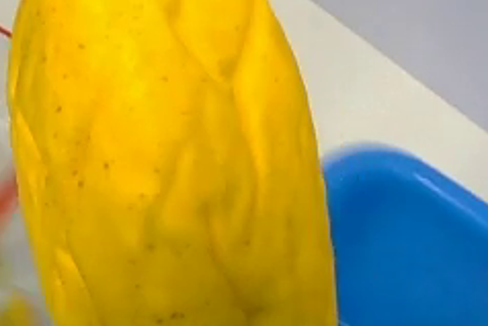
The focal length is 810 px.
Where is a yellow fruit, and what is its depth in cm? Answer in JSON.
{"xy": [171, 167], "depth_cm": 10.2}
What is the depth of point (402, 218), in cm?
41.8
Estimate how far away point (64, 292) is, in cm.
11.3
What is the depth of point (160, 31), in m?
0.104
